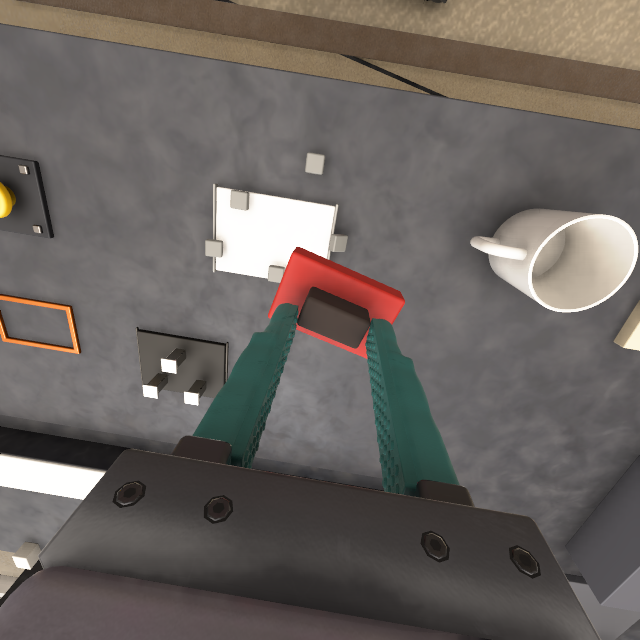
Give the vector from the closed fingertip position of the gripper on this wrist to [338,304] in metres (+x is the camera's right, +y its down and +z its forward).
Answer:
(0.003, -0.011, -0.006)

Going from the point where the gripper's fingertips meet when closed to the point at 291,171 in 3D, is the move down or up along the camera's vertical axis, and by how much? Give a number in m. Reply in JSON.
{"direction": "up", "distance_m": 0.172}

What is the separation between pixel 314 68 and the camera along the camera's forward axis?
34.99 inches

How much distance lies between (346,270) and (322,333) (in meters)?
0.04

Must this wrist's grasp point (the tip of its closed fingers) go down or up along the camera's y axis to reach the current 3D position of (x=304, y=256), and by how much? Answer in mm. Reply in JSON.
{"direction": "up", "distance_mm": 37}

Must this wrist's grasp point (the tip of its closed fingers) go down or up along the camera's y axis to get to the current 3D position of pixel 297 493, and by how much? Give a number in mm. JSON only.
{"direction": "down", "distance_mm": 29}

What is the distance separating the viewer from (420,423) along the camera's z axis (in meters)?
0.09

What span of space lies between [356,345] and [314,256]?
0.06 metres

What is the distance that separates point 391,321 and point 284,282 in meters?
0.07

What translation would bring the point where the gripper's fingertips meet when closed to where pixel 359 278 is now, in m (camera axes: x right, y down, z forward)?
(0.015, -0.026, 0.006)

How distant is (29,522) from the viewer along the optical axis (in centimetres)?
58.4

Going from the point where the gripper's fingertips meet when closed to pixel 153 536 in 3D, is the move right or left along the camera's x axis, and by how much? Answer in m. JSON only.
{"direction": "left", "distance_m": 0.032}

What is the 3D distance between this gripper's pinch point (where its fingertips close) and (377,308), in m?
0.03

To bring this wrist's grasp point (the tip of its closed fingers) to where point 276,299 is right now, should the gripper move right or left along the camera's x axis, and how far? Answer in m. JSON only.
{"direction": "left", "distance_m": 0.032}

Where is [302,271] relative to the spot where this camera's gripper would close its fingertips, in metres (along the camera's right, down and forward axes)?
(-0.017, -0.030, 0.002)

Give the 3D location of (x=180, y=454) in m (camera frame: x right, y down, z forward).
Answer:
(-0.031, 0.030, 0.068)

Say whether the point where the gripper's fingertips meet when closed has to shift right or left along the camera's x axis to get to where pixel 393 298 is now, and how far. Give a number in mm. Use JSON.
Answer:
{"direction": "right", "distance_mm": 34}

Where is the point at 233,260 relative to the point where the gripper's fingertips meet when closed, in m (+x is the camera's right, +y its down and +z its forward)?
(-0.117, -0.078, 0.220)

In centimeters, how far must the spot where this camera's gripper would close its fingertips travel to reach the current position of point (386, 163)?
25.4

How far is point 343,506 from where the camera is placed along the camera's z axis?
55 millimetres
